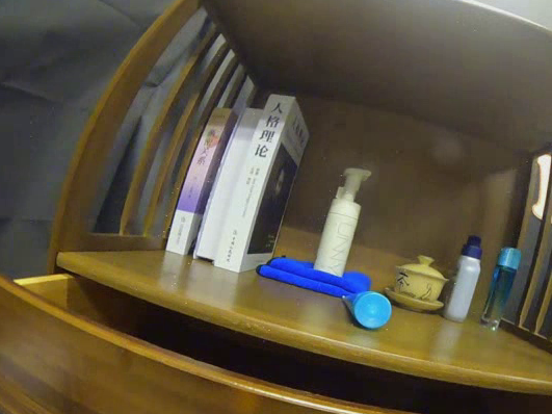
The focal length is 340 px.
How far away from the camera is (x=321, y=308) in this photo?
308 millimetres

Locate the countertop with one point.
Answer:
[330,328]

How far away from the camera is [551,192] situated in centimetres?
41.2

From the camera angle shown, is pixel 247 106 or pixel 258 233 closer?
pixel 258 233

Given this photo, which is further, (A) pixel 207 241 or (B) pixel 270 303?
(A) pixel 207 241

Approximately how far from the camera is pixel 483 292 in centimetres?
48.8

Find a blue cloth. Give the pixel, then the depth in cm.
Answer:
[312, 276], 41.2 cm

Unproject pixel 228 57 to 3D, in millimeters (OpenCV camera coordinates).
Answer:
(-82, -266, 474)

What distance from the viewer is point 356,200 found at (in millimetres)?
569

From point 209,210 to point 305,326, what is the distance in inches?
9.76

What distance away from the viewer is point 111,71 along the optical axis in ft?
2.88

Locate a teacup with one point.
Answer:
[418,284]

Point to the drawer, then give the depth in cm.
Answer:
(152, 398), 13.5 cm

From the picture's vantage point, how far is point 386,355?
196mm

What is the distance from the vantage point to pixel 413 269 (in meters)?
0.42

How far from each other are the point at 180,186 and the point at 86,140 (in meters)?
0.19

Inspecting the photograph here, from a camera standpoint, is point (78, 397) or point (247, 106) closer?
point (78, 397)

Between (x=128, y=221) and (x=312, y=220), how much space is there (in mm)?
308

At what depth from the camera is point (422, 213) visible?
1.789ft

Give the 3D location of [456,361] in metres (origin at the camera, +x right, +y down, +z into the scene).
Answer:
(0.131, 0.125, 0.197)

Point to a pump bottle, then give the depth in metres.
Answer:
[341, 224], 0.461 metres

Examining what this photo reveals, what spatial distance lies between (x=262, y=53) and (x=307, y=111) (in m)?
0.17
